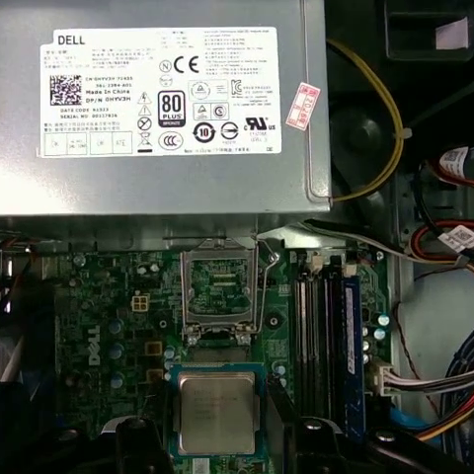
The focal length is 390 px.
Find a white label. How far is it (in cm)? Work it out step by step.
Position in the image: (140, 91)
Edges: (40, 94), (278, 90)
Span in pixels = sqrt((278 - 40)^2 + (94 - 90)^2) = 238 px
Real span ≈ 7.7 cm
Distance = focal length * real span / span in pixels = 390 * 7.7 / 238 = 12.6 cm
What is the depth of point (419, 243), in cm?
24.7
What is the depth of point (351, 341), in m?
0.245
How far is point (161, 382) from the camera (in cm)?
15.1
